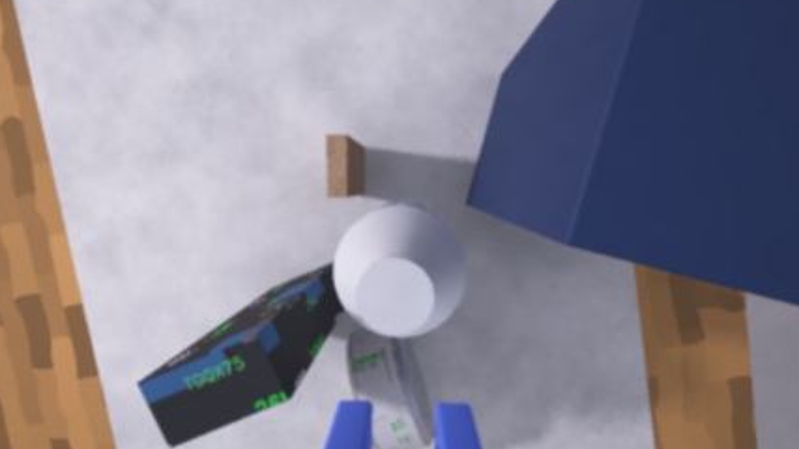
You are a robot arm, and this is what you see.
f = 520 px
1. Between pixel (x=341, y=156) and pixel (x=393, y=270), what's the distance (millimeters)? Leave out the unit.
106
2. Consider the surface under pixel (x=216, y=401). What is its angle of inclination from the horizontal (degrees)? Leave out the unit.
0
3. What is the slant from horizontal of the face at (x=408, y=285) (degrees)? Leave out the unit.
0
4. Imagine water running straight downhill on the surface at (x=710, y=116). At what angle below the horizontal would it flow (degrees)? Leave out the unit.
0
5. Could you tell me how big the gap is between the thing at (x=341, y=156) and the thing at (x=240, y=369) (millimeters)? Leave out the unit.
49
